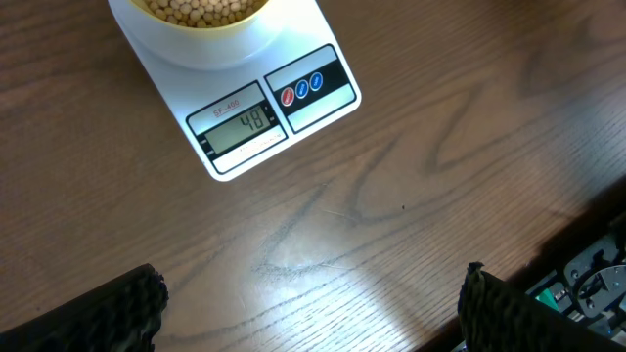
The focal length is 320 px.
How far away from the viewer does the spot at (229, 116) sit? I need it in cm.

About 26.4 cm.

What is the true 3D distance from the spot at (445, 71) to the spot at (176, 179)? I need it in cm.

It's about 28.2 cm.

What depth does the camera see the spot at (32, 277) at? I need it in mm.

The spot at (32, 277) sits about 257 mm away.

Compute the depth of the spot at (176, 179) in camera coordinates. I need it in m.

About 0.277 m from the camera.

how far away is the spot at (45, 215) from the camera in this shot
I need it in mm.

It's about 258 mm away.

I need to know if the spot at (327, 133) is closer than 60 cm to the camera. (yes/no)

Yes

